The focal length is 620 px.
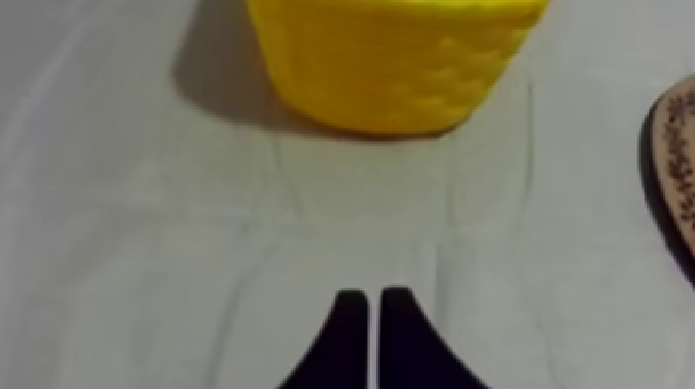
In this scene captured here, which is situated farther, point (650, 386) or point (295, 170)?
point (295, 170)

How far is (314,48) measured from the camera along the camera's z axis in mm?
337

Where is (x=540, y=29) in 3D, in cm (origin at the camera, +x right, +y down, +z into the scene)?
(17.0, -14.6, 51.6)

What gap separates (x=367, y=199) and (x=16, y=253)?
0.207 m

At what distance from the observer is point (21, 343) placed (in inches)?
10.86

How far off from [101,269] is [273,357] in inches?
4.13

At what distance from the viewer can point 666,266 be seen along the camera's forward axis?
35.1cm

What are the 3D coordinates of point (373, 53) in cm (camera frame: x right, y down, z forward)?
(1.4, -7.6, 33.0)

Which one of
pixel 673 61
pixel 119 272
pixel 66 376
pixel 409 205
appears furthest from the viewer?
pixel 673 61

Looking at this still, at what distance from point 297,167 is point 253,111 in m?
0.058

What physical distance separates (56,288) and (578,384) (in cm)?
27.7

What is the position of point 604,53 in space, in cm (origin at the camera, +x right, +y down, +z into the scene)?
(22.7, -12.4, 50.5)

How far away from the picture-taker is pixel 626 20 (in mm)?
553

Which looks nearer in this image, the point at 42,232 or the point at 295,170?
the point at 42,232

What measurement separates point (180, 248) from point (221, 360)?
0.072 m

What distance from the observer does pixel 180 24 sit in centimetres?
46.4

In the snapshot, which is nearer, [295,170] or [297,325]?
[297,325]

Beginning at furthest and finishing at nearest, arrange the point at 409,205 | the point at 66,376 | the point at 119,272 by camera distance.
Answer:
the point at 409,205
the point at 119,272
the point at 66,376

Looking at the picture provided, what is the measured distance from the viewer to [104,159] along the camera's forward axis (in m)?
0.364

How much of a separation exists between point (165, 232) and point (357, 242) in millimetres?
107

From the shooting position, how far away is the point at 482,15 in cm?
31.0

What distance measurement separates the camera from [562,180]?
0.395m

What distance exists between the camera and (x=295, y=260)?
33.1 cm
